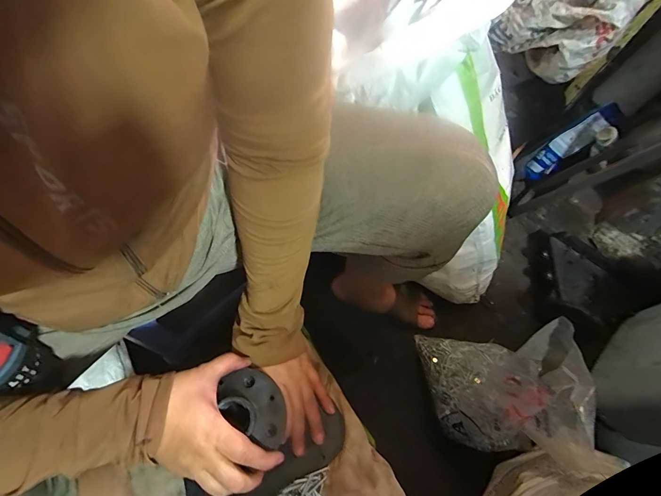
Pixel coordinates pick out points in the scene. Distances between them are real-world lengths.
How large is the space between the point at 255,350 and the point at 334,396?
0.116 m

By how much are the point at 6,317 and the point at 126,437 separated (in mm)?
137

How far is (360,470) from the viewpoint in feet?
1.226

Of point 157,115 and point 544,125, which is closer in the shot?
point 157,115

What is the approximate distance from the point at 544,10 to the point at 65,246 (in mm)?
719

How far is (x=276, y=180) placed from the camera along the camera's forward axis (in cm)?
28.5

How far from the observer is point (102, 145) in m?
0.147

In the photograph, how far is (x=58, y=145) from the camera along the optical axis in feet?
0.449

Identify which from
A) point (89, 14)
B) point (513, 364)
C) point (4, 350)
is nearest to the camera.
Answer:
point (89, 14)

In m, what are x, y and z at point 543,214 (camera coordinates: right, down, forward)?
(0.473, -0.075, 0.751)

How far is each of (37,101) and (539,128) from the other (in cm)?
96.3

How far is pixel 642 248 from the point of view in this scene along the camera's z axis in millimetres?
661

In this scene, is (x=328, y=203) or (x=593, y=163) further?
(x=593, y=163)

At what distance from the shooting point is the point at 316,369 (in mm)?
414

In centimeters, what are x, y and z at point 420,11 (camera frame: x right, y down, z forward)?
(9.3, -24.4, 34.9)

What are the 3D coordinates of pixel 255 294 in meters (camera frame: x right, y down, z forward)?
(-0.082, 0.051, 0.369)

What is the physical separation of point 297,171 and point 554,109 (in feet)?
2.524

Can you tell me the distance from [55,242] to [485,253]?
578mm

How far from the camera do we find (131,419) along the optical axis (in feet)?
0.926

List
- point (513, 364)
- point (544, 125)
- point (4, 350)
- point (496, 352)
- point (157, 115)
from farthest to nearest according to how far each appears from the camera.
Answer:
1. point (544, 125)
2. point (496, 352)
3. point (513, 364)
4. point (4, 350)
5. point (157, 115)

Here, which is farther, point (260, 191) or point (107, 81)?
point (260, 191)

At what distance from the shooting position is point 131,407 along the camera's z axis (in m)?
0.287

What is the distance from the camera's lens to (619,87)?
70.3 centimetres
